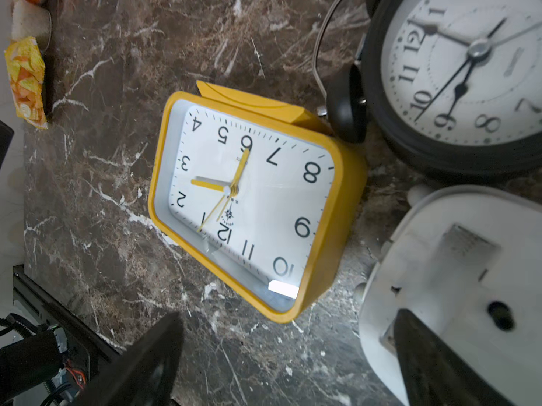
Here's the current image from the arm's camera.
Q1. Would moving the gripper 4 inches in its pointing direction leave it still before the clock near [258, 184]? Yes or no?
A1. No.

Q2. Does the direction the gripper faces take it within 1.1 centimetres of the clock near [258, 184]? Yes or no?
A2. No.

